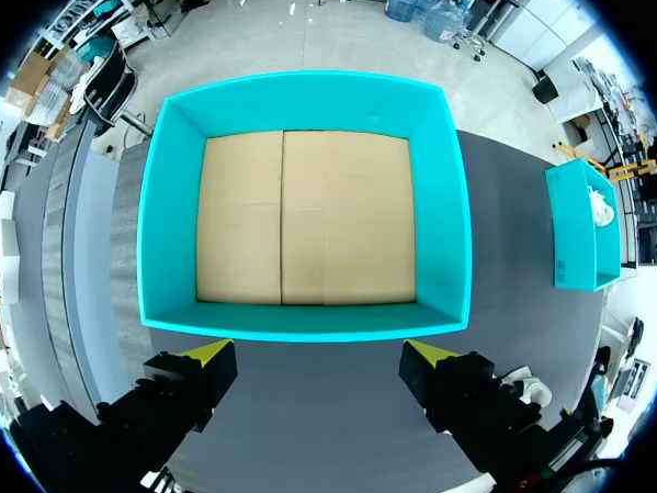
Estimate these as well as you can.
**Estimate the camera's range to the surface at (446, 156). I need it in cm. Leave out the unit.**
24.1

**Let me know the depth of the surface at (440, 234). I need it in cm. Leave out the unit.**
27.3

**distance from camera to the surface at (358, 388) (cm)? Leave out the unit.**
33.9

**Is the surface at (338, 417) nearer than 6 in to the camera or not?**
No

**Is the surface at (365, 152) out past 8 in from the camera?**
Yes

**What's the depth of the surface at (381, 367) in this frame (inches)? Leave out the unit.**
13.5

